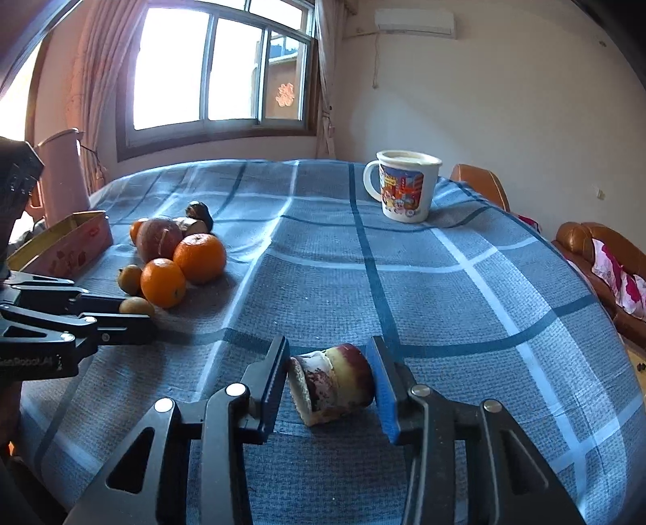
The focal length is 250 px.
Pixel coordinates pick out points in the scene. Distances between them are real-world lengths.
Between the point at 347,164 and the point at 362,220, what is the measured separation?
0.163 meters

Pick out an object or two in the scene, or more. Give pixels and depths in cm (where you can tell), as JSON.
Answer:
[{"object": "printed white mug", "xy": [406, 186], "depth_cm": 31.1}, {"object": "pink kettle", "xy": [65, 174]}]

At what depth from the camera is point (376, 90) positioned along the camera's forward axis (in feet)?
6.181

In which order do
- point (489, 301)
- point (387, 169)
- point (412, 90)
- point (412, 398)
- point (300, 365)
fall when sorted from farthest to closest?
point (412, 90) → point (387, 169) → point (489, 301) → point (300, 365) → point (412, 398)

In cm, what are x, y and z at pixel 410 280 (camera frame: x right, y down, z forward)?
(7.5, 0.2, 21.2)

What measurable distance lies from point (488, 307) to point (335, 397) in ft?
0.524

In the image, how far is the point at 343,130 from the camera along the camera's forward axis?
2.254 meters

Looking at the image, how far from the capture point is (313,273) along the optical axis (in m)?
0.214

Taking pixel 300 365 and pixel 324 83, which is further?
pixel 324 83

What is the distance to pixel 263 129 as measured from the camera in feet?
5.191

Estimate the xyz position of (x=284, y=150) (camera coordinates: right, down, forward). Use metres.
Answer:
(-0.348, -1.075, 1.876)

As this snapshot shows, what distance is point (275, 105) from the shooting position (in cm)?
171.8

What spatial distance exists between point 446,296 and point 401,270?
0.051 metres

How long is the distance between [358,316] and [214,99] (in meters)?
1.783

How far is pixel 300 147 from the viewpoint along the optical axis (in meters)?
2.026

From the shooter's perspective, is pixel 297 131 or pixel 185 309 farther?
pixel 297 131

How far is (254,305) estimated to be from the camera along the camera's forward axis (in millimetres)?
163

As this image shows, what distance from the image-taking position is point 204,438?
0.053m
